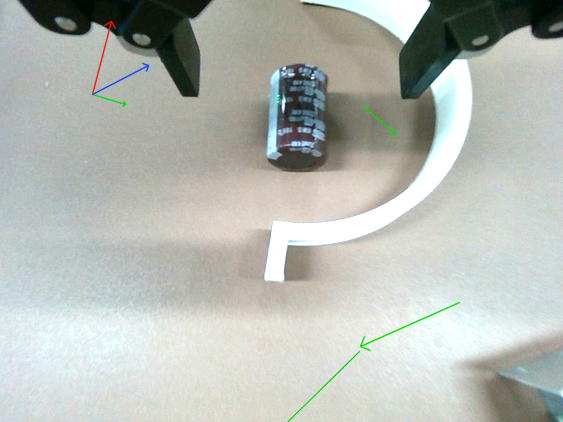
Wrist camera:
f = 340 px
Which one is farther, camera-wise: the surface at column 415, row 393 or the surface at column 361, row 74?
the surface at column 361, row 74
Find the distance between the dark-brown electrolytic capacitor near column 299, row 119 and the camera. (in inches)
~6.3 in
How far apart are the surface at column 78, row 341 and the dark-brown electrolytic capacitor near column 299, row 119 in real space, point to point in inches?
~6.0 in
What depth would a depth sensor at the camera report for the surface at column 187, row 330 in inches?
~6.4 in
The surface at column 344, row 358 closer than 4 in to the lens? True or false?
false
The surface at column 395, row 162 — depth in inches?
~7.2 in
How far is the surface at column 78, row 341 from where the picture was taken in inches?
~6.5 in
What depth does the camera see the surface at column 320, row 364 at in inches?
~6.2 in
